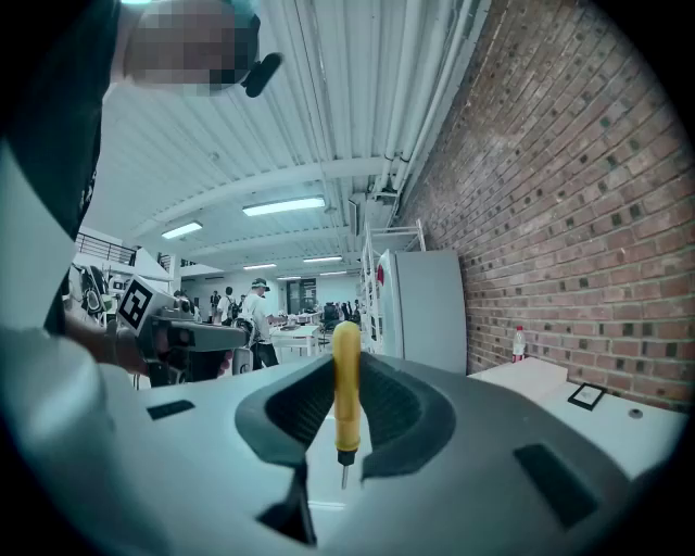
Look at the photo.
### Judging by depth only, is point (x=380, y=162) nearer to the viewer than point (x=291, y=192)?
yes

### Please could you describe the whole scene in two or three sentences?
A gripper with dark, ridged fingers holds a yellow-handled screwdriver pointing downwards. Around it is a large indoor workspace with a brick wall and a white surface with a bottle on the right, and a tall pale cabinet-like object further back. On the left is another device with a black-and-white marker, and several people and tables can be seen in the background.

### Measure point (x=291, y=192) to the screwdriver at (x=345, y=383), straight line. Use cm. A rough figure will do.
Straight-line distance, point (x=291, y=192) to the screwdriver at (x=345, y=383): 281 cm.

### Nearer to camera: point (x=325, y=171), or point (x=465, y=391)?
Measured from the camera, the closer of point (x=325, y=171) and point (x=465, y=391) is point (x=465, y=391).

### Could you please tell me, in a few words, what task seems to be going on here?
Gripping and holding a screwdriver

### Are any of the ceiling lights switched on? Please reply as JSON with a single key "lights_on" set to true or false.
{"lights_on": true}

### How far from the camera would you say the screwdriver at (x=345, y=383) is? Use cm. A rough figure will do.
The depth of the screwdriver at (x=345, y=383) is 10 cm.

